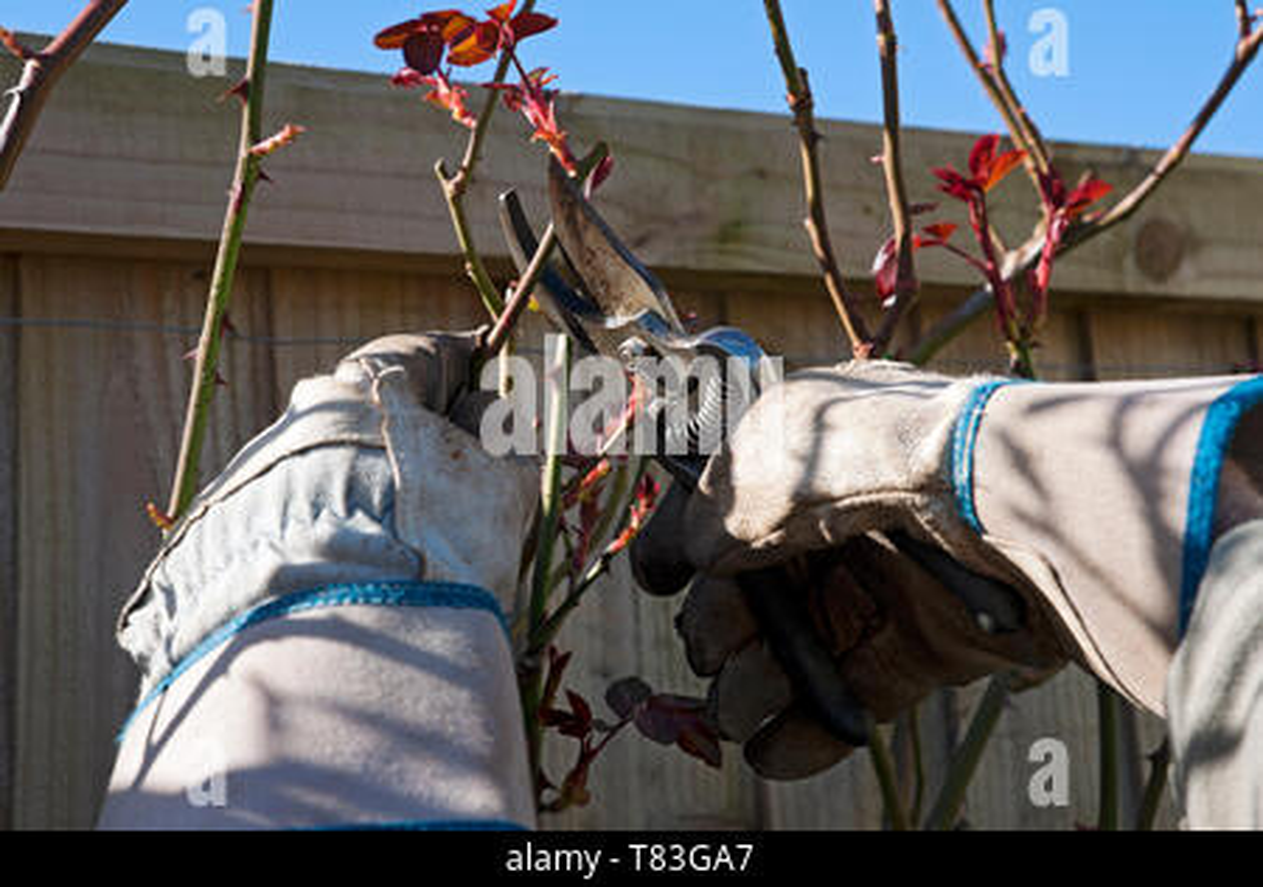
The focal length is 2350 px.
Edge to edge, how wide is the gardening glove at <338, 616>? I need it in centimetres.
I'd say 14.2 cm.
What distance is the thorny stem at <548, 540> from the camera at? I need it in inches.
Roughly 28.9 in from the viewpoint.
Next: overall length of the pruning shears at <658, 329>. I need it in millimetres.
Roughly 207 mm at its longest.
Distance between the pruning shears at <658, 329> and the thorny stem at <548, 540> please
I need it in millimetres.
The distance is about 75 mm.
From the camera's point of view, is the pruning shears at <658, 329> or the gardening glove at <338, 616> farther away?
It's the pruning shears.
